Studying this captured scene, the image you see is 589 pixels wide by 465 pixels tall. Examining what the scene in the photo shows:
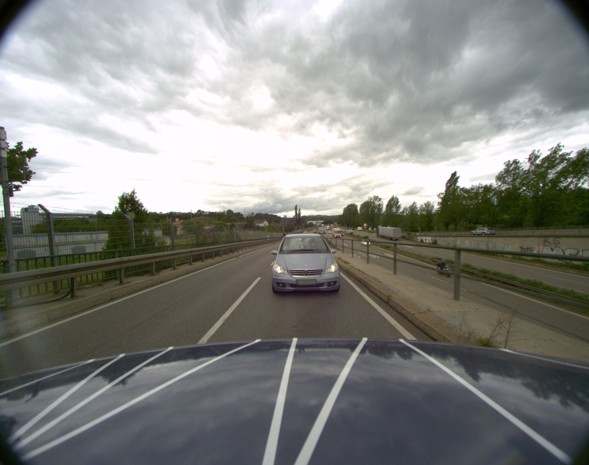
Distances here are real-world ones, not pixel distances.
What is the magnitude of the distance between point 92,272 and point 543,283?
112 ft

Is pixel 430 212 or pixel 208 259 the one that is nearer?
pixel 208 259

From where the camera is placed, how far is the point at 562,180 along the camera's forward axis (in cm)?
3864

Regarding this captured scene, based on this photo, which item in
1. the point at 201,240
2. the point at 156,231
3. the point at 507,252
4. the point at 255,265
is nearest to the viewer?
the point at 156,231

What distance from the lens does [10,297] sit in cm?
375

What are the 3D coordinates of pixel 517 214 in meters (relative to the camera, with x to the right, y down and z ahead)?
(54.03, -4.95, 50.26)

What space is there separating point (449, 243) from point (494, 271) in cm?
3137

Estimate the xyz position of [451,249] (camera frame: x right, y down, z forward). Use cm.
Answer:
(3339, 311, 4418)

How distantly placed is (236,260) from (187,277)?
529 centimetres

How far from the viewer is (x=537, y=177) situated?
38908mm

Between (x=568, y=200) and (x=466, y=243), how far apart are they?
18406mm

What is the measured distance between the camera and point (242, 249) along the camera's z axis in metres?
19.4

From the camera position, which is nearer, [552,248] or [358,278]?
[358,278]

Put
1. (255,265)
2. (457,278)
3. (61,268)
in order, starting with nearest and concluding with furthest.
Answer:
(457,278) → (61,268) → (255,265)

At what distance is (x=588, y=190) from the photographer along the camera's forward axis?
32005mm

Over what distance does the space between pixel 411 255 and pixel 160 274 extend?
37562 millimetres

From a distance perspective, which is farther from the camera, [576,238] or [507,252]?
[507,252]

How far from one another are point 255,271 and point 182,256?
11.2 feet

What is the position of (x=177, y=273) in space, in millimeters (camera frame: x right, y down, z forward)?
(-4893, 1628, 8591)

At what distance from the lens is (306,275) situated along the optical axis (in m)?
4.93

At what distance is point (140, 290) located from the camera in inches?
242

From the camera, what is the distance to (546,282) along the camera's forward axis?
20941 mm

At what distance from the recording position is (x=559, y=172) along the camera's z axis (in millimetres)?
37204
